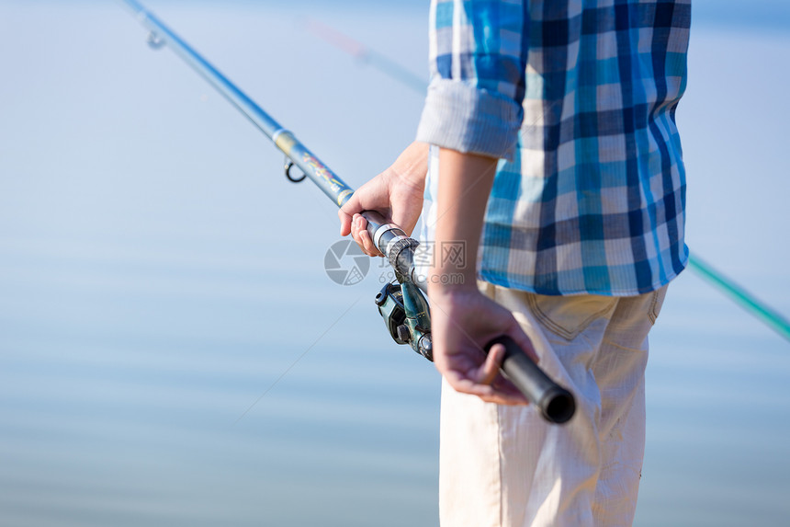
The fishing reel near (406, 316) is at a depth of one hundred twenty-two centimetres.
